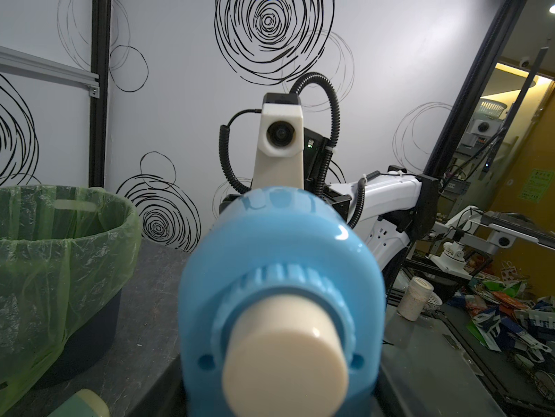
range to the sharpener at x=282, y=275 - 56 millimetres
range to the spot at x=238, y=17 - 633 millimetres
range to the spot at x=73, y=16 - 591 millimetres
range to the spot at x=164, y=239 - 833 millimetres
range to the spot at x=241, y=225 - 59 millimetres
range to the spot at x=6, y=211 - 352 millimetres
